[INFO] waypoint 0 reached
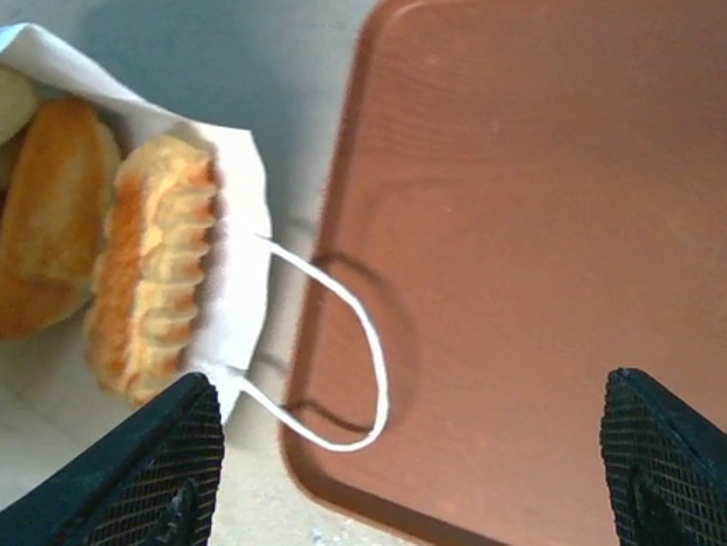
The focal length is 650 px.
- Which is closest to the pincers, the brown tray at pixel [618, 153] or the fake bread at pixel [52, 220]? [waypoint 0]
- the brown tray
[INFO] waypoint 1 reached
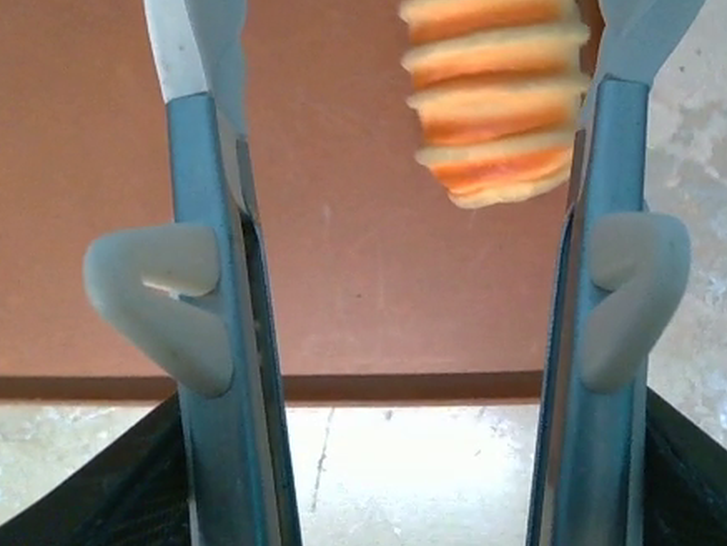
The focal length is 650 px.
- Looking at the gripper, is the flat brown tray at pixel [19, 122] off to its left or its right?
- left
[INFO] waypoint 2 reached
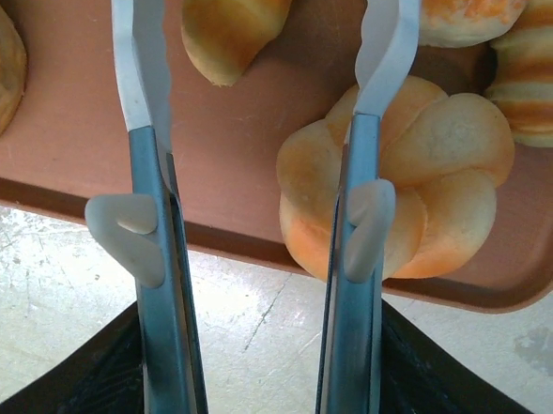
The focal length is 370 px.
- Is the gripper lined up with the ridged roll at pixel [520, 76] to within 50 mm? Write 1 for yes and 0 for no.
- 0
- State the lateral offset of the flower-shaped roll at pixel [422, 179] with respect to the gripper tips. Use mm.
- 64 mm to the right
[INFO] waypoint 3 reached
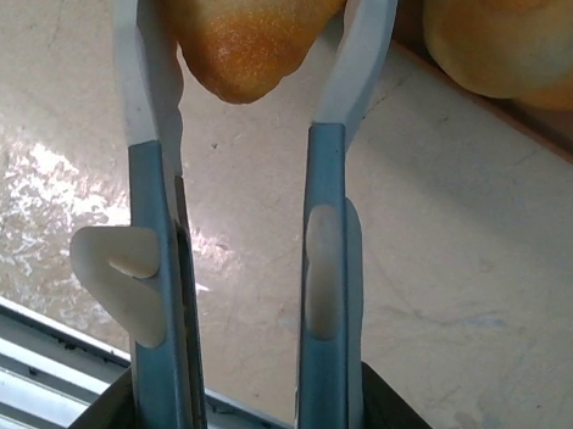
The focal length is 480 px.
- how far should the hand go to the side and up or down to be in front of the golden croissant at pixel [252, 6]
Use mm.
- 1 mm to the right, 67 mm up
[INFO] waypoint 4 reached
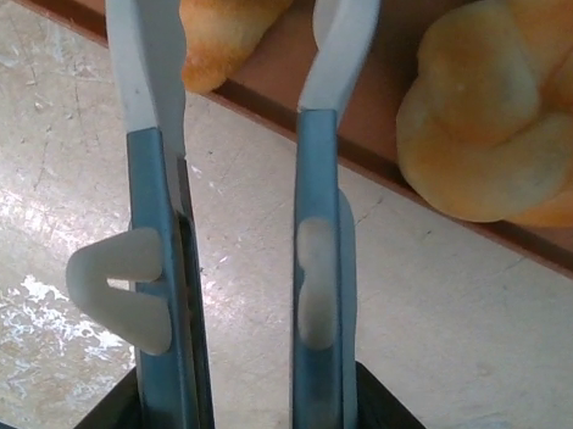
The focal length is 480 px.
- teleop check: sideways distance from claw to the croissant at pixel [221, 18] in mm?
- 10 mm to the left
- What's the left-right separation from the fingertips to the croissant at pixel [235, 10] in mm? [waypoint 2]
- 9 mm to the left
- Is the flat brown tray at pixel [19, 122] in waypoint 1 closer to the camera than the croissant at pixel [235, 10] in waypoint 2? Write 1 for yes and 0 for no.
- 0
